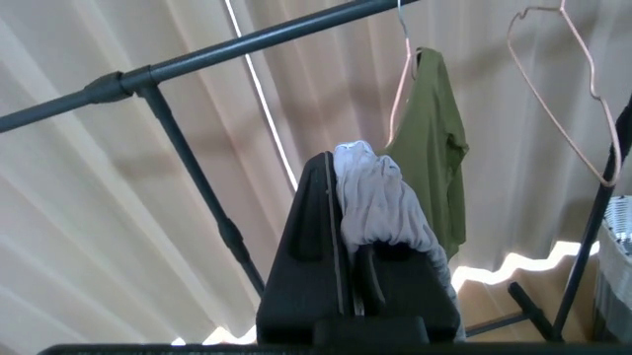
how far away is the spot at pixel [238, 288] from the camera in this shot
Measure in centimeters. 96.7cm.
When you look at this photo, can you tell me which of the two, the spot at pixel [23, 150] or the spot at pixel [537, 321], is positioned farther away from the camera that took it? The spot at pixel [537, 321].
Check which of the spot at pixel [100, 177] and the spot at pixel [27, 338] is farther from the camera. The spot at pixel [27, 338].
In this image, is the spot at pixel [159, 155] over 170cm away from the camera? No.
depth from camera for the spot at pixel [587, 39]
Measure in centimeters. 63.5cm.
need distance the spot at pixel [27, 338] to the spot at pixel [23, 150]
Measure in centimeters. 73.1cm.
